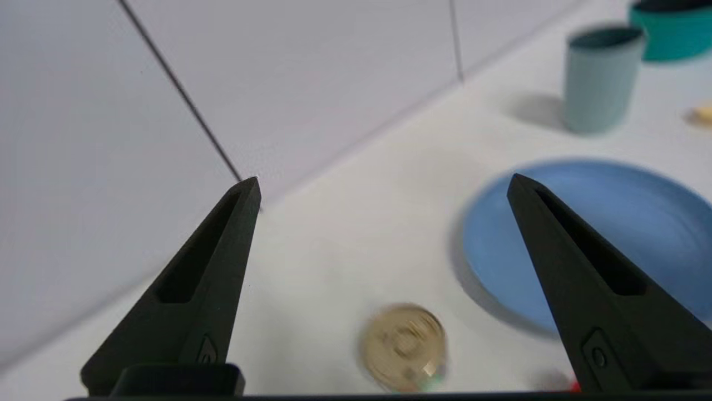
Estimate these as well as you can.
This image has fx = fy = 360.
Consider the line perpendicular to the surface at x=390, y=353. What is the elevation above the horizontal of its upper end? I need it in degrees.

88°

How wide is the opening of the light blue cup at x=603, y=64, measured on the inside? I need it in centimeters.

6.8 centimetres

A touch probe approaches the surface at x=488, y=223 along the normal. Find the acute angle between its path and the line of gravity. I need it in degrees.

33°

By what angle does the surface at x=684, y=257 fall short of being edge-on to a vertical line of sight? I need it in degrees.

62°

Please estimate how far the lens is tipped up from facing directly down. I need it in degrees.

51°

